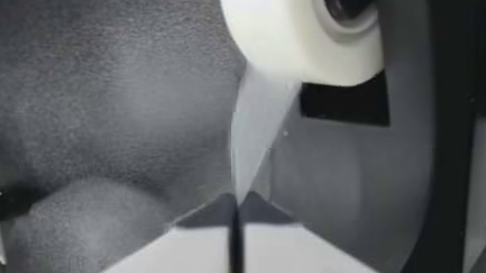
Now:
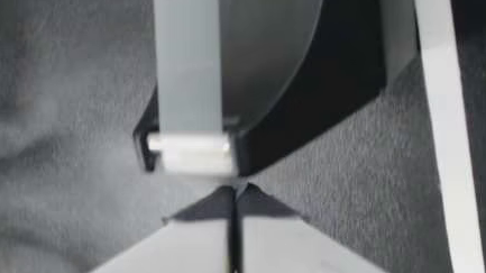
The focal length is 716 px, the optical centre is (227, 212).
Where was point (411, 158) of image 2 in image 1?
out of view
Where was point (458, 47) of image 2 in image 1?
out of view
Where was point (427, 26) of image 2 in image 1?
out of view
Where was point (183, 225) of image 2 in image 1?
on the gripper
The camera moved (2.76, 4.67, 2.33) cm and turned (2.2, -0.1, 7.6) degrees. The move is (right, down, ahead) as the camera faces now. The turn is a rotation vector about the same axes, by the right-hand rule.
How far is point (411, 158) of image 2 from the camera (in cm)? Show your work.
Same point in image 1: out of view, so can't triangulate
Estimated depth ≈ 19.5 cm
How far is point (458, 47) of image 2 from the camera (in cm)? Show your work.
Same point in image 1: out of view, so can't triangulate
Estimated depth ≈ 17.5 cm
